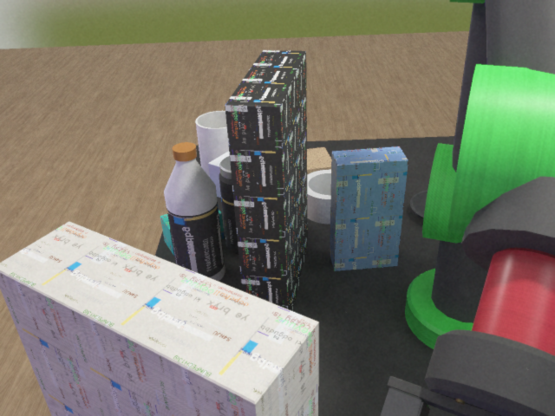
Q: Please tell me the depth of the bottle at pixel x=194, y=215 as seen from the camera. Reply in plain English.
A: The estimated depth of the bottle at pixel x=194, y=215 from the camera is 0.700 meters.
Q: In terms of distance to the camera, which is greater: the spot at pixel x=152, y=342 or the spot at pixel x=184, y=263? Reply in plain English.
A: Between the spot at pixel x=184, y=263 and the spot at pixel x=152, y=342, the one that lies farther from the camera is the spot at pixel x=184, y=263.
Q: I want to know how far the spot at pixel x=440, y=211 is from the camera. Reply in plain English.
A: Looking through the camera, the spot at pixel x=440, y=211 is about 0.562 meters away.
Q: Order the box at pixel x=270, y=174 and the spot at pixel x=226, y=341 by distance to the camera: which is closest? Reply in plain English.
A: Of the box at pixel x=270, y=174 and the spot at pixel x=226, y=341, the one in front from the camera's view is the spot at pixel x=226, y=341.
